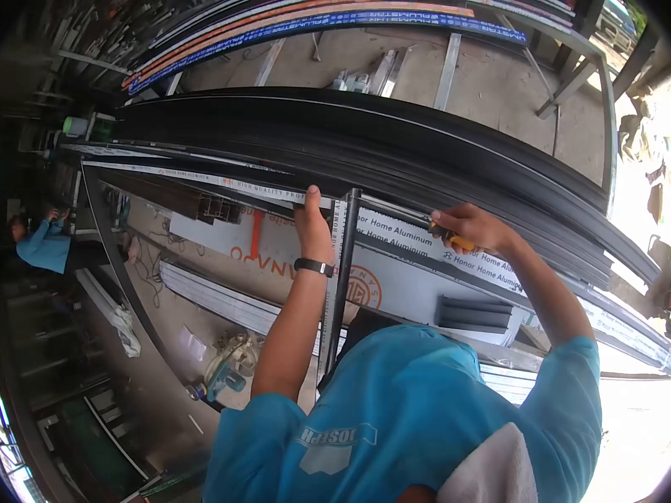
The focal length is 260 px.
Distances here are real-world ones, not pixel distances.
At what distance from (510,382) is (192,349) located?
231.7cm

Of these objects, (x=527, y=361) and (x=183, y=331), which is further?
(x=183, y=331)

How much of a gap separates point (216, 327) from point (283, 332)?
5.576 feet

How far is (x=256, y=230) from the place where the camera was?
2.390 ft

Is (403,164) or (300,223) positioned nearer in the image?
(300,223)

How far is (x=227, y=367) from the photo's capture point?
4.416 ft

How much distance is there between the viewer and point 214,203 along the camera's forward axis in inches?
26.52

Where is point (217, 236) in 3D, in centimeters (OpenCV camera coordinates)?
(-38.8, -5.0, 78.8)

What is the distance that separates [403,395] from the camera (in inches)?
10.98

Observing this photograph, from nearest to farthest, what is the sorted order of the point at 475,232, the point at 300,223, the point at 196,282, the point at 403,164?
the point at 475,232
the point at 300,223
the point at 403,164
the point at 196,282

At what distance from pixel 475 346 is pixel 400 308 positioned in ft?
0.769

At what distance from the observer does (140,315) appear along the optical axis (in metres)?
1.336

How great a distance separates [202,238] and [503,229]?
33.67 inches

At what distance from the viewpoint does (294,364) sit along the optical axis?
376mm

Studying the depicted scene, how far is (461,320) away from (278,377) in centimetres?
45.5

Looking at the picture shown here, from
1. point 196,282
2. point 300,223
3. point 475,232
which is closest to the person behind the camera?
point 475,232

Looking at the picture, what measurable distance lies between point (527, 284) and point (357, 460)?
0.339m

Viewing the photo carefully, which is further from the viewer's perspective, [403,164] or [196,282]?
[196,282]

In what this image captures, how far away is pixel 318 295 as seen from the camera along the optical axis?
0.432 meters

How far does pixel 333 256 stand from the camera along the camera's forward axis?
465mm

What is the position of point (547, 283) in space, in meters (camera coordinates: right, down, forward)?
(0.303, 0.043, 0.275)

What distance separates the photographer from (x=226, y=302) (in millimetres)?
1639

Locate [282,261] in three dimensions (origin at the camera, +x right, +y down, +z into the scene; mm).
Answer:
(-154, 29, 738)
